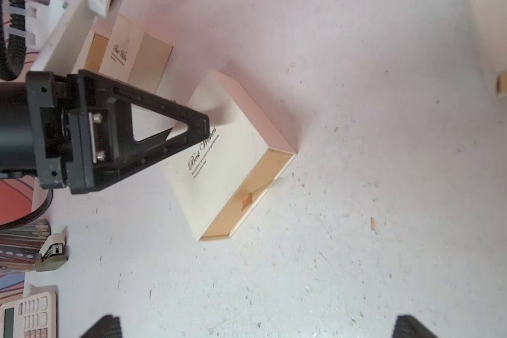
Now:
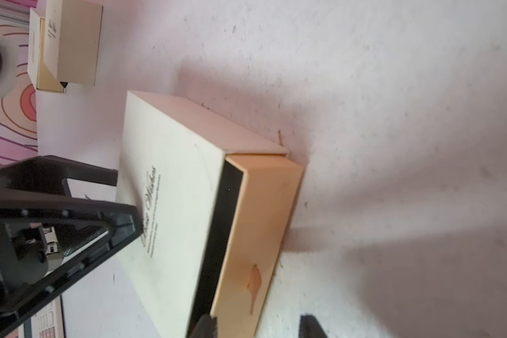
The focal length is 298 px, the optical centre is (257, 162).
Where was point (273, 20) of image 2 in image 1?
[378, 137]
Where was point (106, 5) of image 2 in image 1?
[177, 46]
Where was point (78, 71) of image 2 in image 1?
hidden
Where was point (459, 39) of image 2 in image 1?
out of view
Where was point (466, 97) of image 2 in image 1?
out of view
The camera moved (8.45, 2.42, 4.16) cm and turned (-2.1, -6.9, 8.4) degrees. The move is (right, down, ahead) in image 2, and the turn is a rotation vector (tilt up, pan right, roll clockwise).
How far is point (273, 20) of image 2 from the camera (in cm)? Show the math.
Match in image 1: (378, 137)
Lens distortion: small, but non-square pixels can throw off triangulation
Estimated depth ≈ 12.8 cm
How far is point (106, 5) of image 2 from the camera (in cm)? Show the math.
Match in image 1: (177, 46)
Lens distortion: small, but non-square pixels can throw off triangulation
Estimated depth ≈ 30.0 cm
